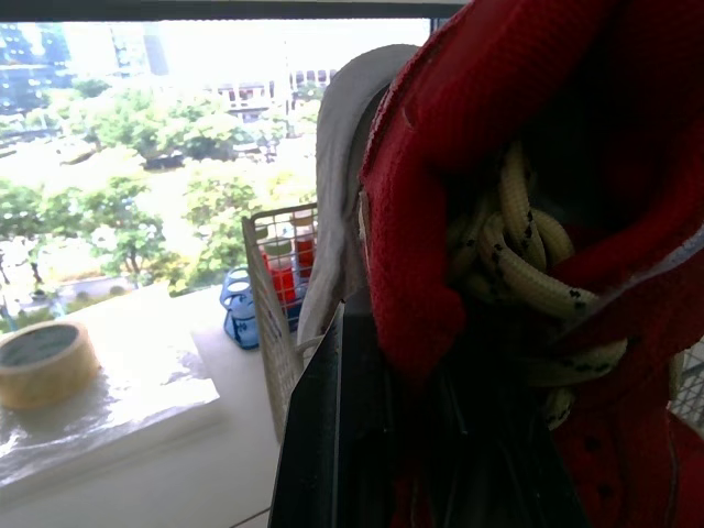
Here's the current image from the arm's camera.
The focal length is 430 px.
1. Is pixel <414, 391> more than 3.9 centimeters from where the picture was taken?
yes
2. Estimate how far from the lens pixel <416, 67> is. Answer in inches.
approximately 2.5 inches
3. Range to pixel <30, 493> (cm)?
approximately 35.4 centimeters
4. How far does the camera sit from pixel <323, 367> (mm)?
approximately 65 millimeters
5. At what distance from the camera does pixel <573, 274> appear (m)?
approximately 0.060 meters
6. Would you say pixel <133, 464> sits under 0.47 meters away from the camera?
yes
